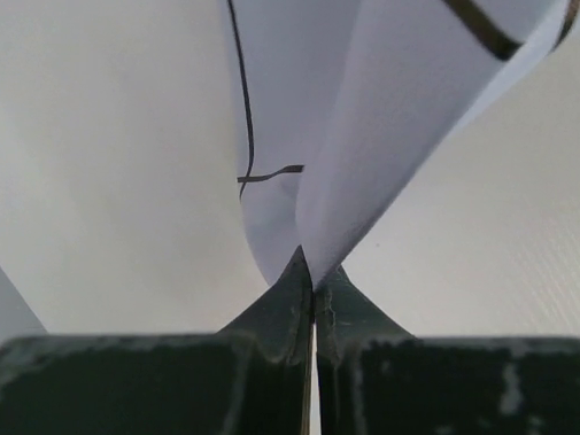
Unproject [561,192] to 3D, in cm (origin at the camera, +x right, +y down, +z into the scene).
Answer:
(9.1, -0.8, 14.4)

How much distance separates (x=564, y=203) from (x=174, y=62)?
177mm

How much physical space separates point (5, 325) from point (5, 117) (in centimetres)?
23.8

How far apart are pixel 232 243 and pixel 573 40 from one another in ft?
0.581

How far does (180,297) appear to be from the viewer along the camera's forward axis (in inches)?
11.30

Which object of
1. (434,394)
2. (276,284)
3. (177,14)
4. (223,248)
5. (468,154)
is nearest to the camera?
(434,394)

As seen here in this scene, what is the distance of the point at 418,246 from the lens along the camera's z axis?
18.2cm

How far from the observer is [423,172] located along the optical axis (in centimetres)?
16.8

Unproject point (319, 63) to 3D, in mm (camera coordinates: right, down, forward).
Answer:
(12, -59, 169)

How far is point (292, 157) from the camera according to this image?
195 millimetres

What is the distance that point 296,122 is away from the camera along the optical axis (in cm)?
18.7

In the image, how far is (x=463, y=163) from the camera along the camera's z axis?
0.518ft

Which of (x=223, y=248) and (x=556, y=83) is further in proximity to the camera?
(x=223, y=248)

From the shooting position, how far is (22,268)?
15.50 inches

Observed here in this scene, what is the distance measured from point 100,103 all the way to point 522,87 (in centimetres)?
21.7

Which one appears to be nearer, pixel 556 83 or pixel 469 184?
pixel 556 83

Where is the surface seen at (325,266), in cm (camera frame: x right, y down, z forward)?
(1.0, 1.3, 11.8)

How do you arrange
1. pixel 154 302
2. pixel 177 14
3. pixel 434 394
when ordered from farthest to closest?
1. pixel 154 302
2. pixel 177 14
3. pixel 434 394

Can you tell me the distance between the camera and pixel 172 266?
27.9 cm

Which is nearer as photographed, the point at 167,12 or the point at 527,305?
the point at 527,305

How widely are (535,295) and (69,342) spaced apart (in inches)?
6.65

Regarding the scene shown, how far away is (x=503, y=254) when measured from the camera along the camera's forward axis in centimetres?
16.3
